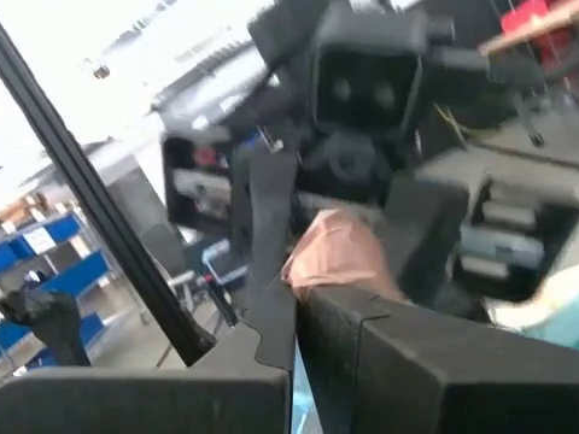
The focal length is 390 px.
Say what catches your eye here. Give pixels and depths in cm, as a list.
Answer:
- brown scrap [343,252]: 10.0 cm

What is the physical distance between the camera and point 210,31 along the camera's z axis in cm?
411.5

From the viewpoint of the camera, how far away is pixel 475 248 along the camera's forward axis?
179 mm

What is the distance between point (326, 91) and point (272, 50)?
0.08m

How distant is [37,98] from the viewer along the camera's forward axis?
535 millimetres

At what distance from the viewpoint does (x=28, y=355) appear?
10.995 ft

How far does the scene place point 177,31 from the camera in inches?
161.11

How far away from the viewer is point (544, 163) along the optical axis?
3.16 meters

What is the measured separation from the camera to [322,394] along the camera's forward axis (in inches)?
3.23

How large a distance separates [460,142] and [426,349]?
15.577 feet

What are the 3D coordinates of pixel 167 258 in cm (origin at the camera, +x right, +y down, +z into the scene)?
(-106.3, 36.1, 329.1)

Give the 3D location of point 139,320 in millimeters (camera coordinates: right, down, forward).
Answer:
(-1866, 1281, 4669)

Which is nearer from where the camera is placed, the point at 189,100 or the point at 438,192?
the point at 438,192

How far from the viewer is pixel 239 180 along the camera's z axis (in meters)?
0.18

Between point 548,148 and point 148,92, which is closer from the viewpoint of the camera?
point 548,148

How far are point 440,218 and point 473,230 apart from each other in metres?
0.03

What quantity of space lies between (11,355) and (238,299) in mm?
2206

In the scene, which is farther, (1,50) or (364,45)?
(1,50)
